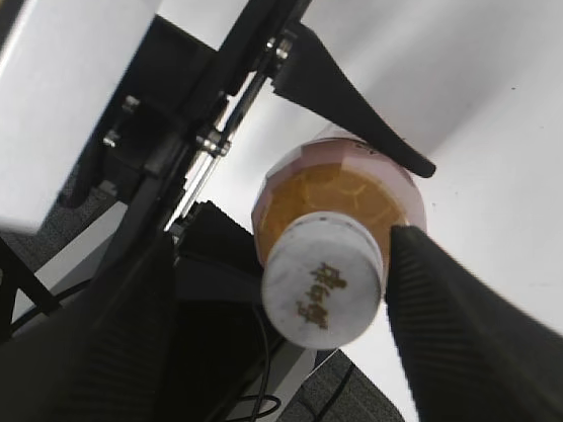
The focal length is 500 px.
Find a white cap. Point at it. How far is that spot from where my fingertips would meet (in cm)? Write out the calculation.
Where the fingertips would meet: at (282, 265), depth ~ 12.1 cm
White cap: at (323, 273), depth ~ 12.0 cm
Ahead = object depth - fingertip depth = 12.0 - 12.1 = -0.1 cm
Right of the fingertips ~ 1.0 cm
Down from the fingertips ~ 0.2 cm
Total distance = sqrt(ahead**2 + right**2 + down**2) = sqrt((-0.1)**2 + 1.0**2 + 0.2**2) = 1.0 cm
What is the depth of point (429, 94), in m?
0.322
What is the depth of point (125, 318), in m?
0.087
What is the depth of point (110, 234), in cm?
76.4
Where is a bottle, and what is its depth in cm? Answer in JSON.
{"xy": [330, 202], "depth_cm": 15.7}
